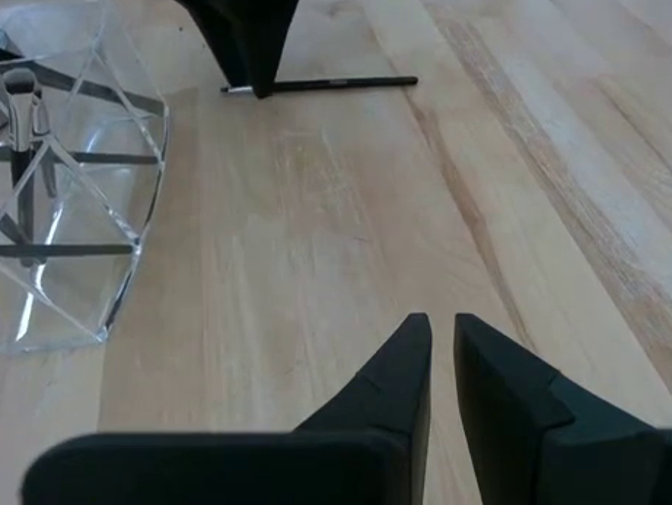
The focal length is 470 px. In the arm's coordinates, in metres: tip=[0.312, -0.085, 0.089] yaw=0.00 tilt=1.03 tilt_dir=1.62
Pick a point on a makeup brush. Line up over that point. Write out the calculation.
Makeup brush: at (19, 81)
Where the gripper would land: (437, 451)
Gap right in the image ≈ -0.132 m
Gap up in the image ≈ 0.085 m
Image right, in the arm's axes = (cos(yaw), sin(yaw)) = (cos(0.00), sin(0.00)) = (1.000, 0.000)
Image up, in the arm's axes = (-sin(yaw), cos(yaw)) = (0.000, 1.000)
Move = gap right * image right + gap up * image up = -0.132 * (1.000, 0.000) + 0.085 * (0.000, 1.000) = (-0.132, 0.085) m
Goal = tip + move = (0.312, -0.085) + (-0.132, 0.085) = (0.180, 0.000) m
Distance to move = sqrt((-0.132)^2 + 0.085^2) = 0.157 m
Lined up already (within 0.02 m)? 0.157 >= 0.02, so no
